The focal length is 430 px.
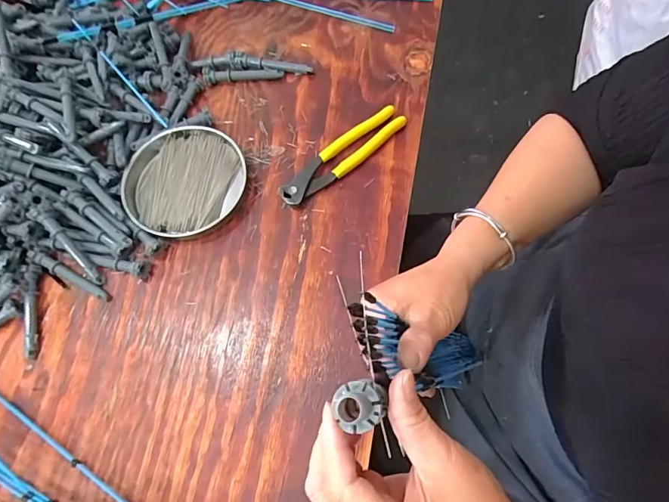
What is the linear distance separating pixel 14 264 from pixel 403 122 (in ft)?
1.442

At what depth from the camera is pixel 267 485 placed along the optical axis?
0.394m

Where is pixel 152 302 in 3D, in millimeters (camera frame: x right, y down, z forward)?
(-188, 54, 470)

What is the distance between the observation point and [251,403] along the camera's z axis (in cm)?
41.8

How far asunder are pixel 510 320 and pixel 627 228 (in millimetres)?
235

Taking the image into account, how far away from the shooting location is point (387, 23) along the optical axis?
56.3cm

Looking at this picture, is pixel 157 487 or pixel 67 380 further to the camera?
pixel 67 380

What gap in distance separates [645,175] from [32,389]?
21.83 inches

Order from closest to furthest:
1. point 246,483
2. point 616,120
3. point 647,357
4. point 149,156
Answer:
1. point 647,357
2. point 616,120
3. point 246,483
4. point 149,156

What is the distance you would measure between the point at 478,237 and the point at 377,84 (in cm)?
29.2

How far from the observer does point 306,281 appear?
0.455m

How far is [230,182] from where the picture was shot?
495 mm

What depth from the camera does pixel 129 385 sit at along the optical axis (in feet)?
1.444

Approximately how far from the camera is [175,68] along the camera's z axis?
53.1 centimetres

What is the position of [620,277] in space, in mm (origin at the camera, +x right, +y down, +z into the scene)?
(179, 17, 258)

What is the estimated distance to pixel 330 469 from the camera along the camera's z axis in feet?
0.670

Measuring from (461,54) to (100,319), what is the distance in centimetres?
137.1

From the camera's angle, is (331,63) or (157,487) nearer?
(157,487)

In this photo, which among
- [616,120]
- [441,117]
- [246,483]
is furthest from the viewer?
[441,117]

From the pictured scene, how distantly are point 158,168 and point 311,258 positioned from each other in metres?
0.211

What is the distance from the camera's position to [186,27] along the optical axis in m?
0.587

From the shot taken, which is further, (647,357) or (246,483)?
(246,483)

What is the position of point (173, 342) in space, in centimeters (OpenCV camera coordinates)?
(-16.0, 9.2, 45.1)
